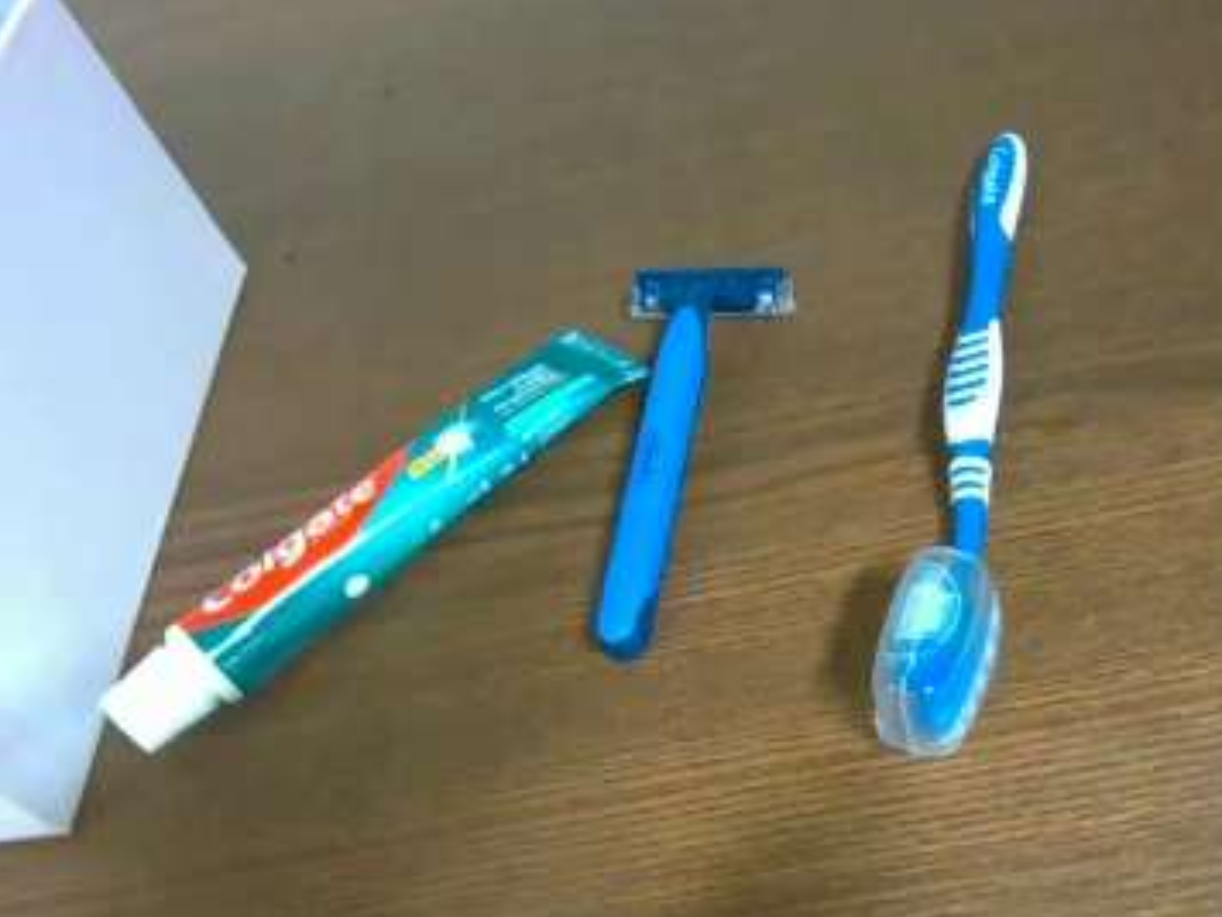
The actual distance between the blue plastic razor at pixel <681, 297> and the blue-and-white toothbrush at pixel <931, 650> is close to 14 centimeters.
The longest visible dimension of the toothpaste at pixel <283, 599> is 14 centimeters.
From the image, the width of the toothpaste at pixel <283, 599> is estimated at 2 centimeters.
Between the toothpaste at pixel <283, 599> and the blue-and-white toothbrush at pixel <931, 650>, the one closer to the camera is the blue-and-white toothbrush.
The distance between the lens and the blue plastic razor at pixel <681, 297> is 30 centimeters.
